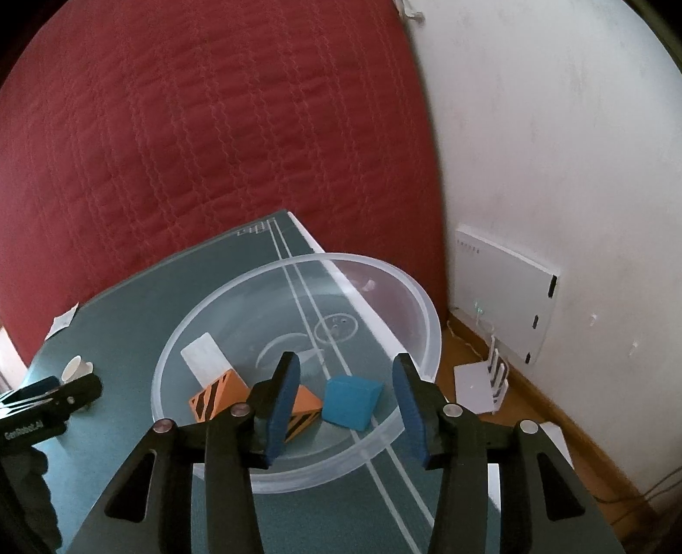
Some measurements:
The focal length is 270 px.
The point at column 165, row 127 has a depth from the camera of 45.6 centimeters.
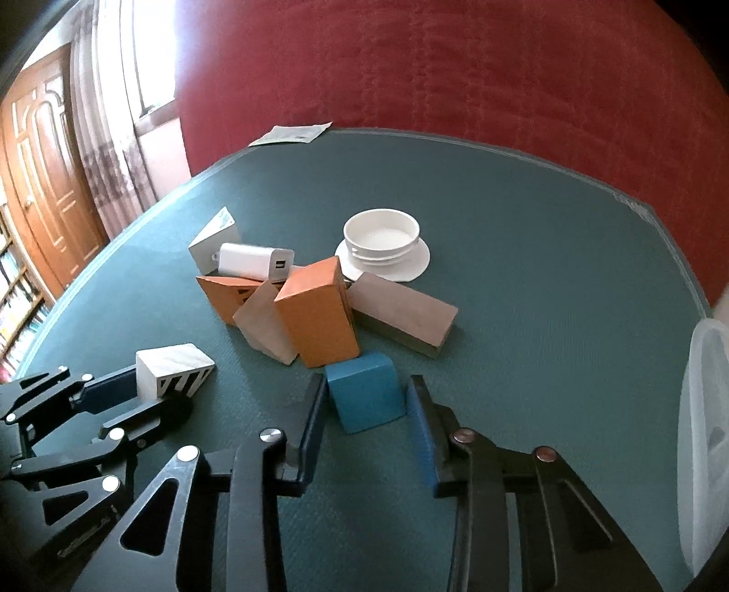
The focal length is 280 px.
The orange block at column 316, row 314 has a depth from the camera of 12.9 centimeters.
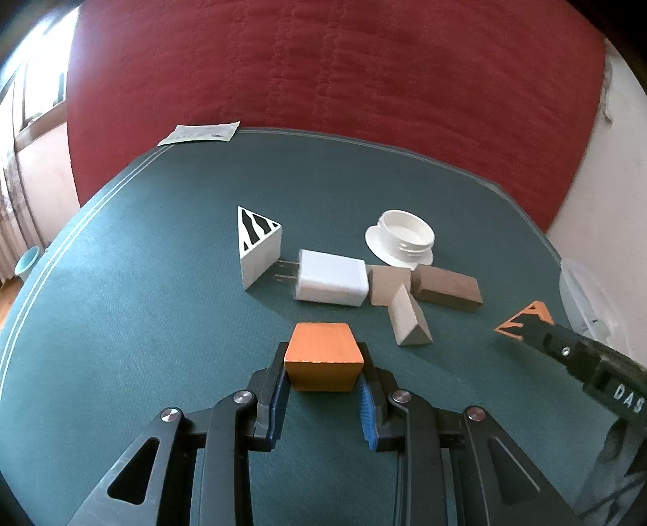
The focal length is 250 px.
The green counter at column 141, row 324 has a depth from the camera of 12.6 centimeters.
